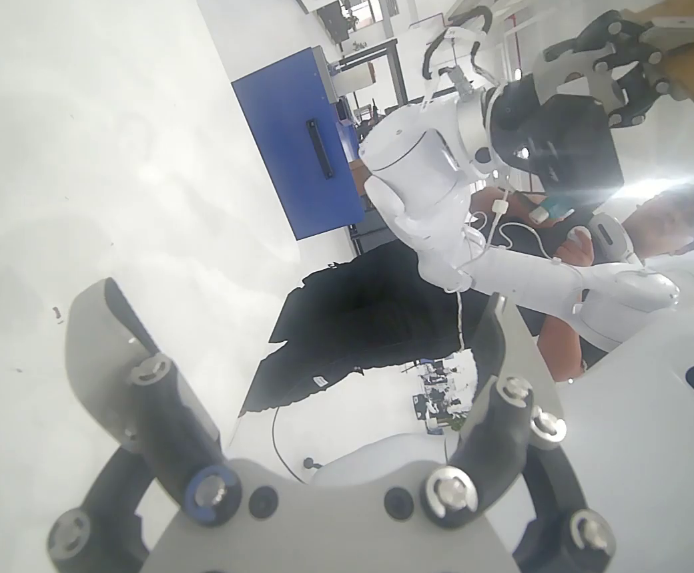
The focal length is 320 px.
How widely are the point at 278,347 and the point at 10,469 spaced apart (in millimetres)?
981

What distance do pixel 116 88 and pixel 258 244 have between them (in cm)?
28.1

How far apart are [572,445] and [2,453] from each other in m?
0.457

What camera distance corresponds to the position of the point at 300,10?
554.3cm

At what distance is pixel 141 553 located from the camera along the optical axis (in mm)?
65

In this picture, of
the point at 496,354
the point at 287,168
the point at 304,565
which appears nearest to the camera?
the point at 304,565

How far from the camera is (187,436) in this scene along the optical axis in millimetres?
67

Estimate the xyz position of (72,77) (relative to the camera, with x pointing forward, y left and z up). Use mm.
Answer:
(247, 236, 180)

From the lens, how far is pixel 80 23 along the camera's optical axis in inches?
10.33

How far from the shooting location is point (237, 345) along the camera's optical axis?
1.319 ft

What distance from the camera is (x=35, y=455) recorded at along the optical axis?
0.168 metres

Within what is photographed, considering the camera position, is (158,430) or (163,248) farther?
(163,248)

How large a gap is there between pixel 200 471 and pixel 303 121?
77.8 centimetres

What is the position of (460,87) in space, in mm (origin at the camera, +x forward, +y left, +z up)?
(259, -94, 163)

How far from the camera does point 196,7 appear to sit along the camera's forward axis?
50.4cm

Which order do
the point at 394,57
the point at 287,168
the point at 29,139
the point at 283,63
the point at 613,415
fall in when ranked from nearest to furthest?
the point at 29,139
the point at 613,415
the point at 283,63
the point at 287,168
the point at 394,57

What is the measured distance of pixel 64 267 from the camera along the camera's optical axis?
0.697 feet

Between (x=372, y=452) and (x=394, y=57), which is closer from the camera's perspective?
(x=372, y=452)

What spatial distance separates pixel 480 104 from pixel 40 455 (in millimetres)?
384

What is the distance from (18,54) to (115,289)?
0.269m

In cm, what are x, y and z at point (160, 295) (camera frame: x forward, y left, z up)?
(29.7, 17.9, -0.9)

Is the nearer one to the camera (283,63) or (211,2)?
(283,63)

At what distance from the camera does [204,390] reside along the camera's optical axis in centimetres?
32.6
